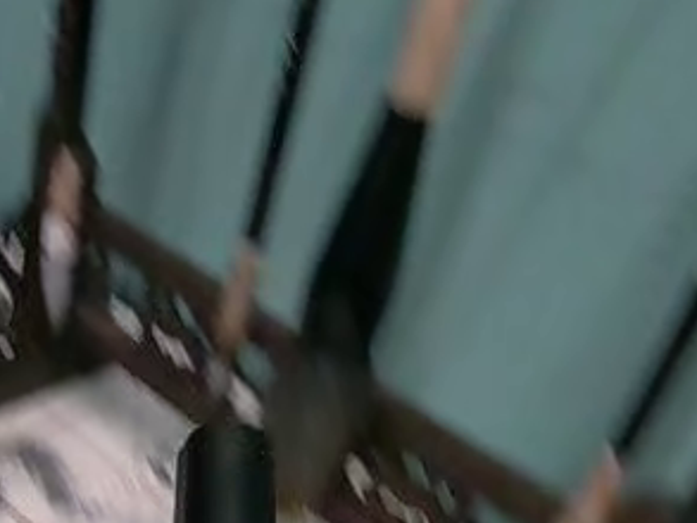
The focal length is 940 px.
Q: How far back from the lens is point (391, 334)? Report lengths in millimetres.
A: Around 418 millimetres.
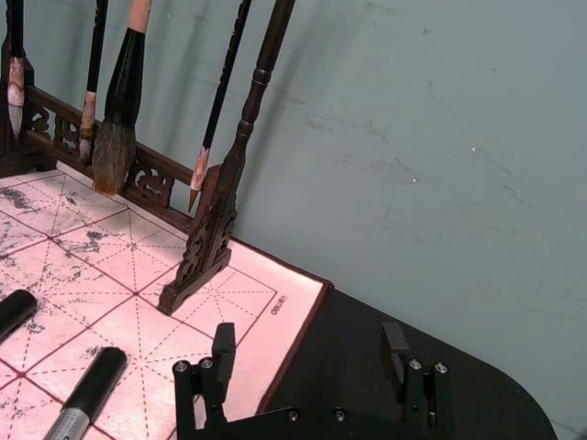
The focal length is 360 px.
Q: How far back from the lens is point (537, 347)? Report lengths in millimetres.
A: Around 394 millimetres.
